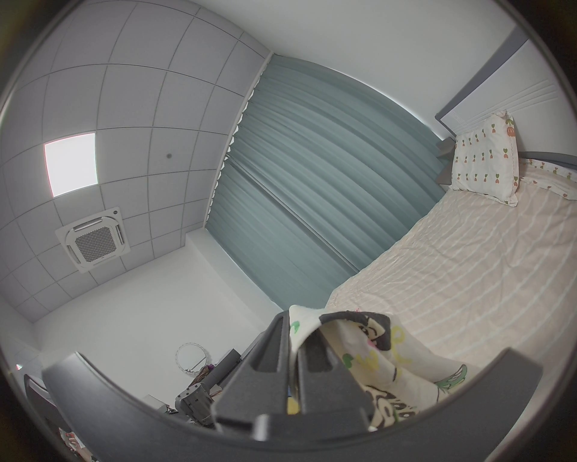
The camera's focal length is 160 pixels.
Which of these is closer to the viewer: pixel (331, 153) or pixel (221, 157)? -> pixel (331, 153)
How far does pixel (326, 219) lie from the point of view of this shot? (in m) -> 1.82 metres
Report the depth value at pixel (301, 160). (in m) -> 1.72 metres
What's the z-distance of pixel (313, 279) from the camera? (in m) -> 2.20 metres
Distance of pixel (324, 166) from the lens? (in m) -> 1.63 metres
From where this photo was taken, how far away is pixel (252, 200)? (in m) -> 2.26 metres
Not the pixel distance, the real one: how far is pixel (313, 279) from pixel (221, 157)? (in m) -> 2.37 metres
